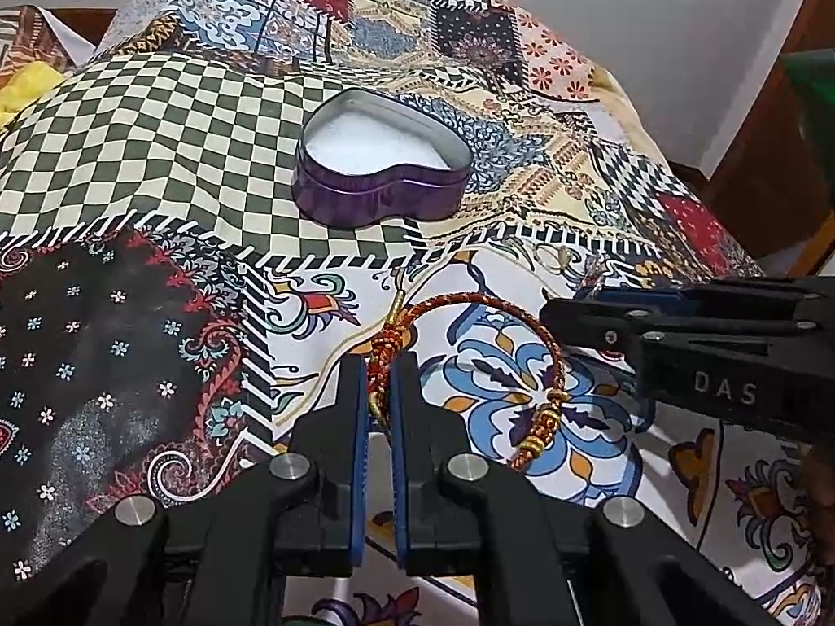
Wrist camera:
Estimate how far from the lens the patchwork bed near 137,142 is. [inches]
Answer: 9.7 in
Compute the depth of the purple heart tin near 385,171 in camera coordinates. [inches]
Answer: 10.0 in
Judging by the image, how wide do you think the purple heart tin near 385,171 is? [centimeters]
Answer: 9.8 cm
